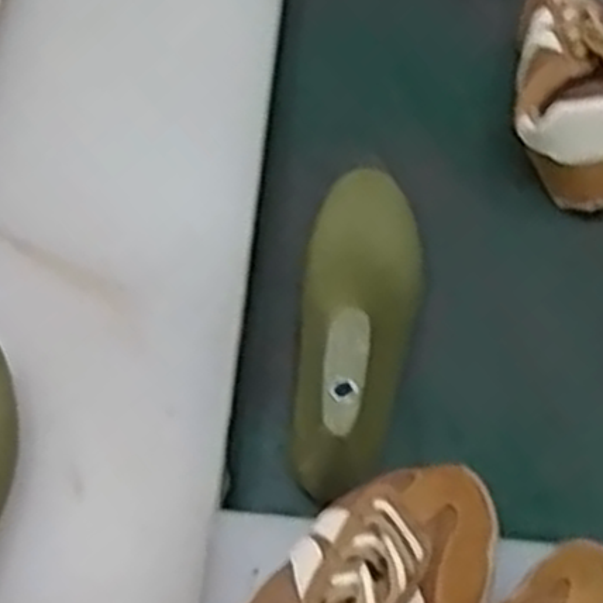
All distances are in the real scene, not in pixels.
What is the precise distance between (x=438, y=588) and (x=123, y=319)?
0.271 meters

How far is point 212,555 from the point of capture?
1.919 feet

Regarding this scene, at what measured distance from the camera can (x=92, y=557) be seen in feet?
1.898

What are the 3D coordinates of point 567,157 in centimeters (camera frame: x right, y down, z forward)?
(19.0, -10.4, 75.4)

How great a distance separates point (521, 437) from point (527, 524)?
6.2cm

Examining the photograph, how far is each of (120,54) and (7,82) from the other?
92 mm

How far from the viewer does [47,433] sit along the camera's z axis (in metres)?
0.613

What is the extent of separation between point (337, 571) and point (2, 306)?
0.960ft

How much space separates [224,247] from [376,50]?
26.3 cm

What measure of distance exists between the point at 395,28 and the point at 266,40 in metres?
0.119

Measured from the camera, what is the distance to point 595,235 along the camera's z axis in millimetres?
768

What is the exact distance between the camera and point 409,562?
1.776 ft

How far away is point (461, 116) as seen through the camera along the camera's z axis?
2.767 feet

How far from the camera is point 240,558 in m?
0.585

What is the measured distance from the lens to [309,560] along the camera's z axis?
527 mm

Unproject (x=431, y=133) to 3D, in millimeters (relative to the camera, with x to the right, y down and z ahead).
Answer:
(103, -136, 831)

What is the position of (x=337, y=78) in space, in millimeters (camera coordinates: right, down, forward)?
(29, -186, 851)

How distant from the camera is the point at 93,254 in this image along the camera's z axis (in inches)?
28.00
